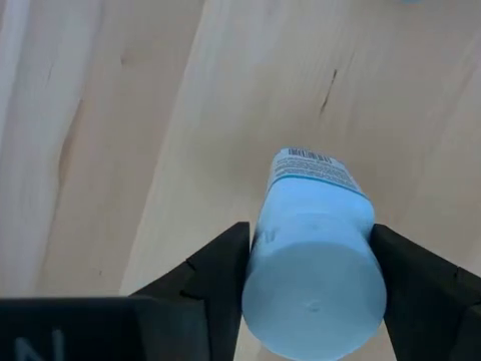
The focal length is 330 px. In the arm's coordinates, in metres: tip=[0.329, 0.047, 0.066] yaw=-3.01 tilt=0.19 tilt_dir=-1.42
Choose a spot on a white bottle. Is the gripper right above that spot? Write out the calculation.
White bottle: at (315, 296)
Going straight down, the gripper lands at: (313, 240)
Error right in the image ≈ -0.002 m
Error up in the image ≈ -0.007 m
Image right, in the arm's axes = (cos(yaw), sin(yaw)) = (cos(-3.01), sin(-3.01)) = (-0.991, -0.131)
Image up, in the arm's axes = (-sin(yaw), cos(yaw)) = (0.131, -0.991)
Move = error right * image right + error up * image up = -0.002 * (-0.991, -0.131) + (-0.007) * (0.131, -0.991) = (0.001, 0.007) m
Goal = tip + move = (0.329, 0.047) + (0.001, 0.007) = (0.330, 0.054) m
Length of the move = sqrt(0.001^2 + 0.007^2) = 0.007 m
Lined up (within 0.02 m)? 0.007 < 0.02, so yes
